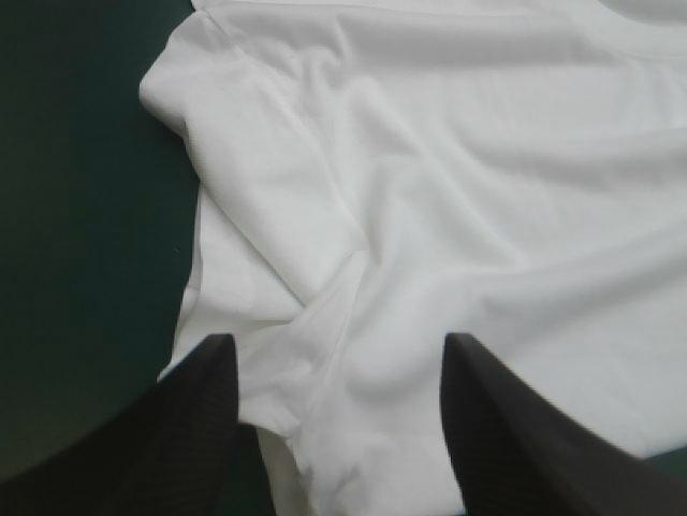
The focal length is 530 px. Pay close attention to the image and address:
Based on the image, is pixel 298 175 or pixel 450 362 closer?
pixel 450 362

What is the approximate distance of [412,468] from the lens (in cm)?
22.2

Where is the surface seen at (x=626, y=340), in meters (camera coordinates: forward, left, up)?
(0.244, -0.130, -0.049)

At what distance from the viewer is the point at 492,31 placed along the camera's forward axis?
0.286 m

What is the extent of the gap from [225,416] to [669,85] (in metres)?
0.289

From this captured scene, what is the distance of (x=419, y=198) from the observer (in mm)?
257

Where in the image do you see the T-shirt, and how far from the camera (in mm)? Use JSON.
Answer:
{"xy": [451, 162], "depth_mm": 265}

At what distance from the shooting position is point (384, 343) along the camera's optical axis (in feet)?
0.741

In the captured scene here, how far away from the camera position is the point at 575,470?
2.68 inches

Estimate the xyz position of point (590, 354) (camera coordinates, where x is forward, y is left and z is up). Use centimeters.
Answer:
(24.1, -11.3, -5.5)

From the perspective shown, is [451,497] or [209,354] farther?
[451,497]

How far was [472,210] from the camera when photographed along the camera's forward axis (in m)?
0.258

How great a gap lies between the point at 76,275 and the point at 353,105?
153 millimetres

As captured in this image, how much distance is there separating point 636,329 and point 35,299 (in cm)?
26.9

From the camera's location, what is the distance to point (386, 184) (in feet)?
0.844

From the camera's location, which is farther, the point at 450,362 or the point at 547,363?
the point at 547,363

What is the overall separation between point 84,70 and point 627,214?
27.7 centimetres

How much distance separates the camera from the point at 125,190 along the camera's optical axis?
0.251 meters
